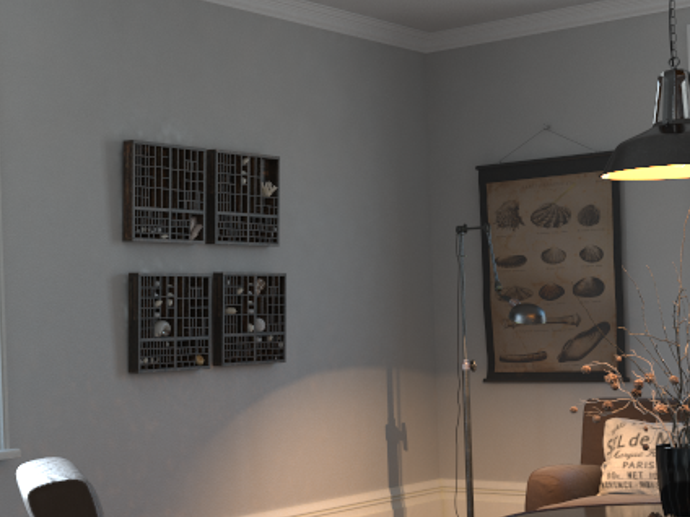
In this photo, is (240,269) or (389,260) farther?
(389,260)

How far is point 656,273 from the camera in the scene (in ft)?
23.7

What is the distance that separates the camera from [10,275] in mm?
5350

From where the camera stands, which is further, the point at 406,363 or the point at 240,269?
the point at 406,363

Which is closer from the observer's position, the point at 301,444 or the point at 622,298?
the point at 301,444

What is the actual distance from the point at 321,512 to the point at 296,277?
1.13 meters

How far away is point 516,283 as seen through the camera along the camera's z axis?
759cm

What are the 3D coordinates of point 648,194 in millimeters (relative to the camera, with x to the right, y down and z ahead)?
(1452, -305, 7256)

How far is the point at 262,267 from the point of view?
6661 millimetres

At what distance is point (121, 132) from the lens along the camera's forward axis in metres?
5.91

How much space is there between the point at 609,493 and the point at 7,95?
308 centimetres

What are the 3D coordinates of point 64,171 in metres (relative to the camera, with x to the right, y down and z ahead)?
(-1.10, -0.35, 5.62)

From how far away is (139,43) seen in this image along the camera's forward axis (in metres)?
6.04

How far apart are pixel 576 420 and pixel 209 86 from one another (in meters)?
2.57

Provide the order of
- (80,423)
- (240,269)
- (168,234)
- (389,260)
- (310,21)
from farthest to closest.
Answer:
(389,260)
(310,21)
(240,269)
(168,234)
(80,423)

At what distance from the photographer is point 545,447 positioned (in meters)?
7.52

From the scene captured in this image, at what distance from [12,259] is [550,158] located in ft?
10.3

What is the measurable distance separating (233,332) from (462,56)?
232cm

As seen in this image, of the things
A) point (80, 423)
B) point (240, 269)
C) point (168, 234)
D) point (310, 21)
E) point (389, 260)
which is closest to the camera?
point (80, 423)

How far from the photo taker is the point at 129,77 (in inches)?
235

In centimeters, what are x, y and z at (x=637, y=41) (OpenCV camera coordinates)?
(140, -105, 731)

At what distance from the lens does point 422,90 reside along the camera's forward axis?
792 centimetres

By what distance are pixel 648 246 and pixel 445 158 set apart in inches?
48.2
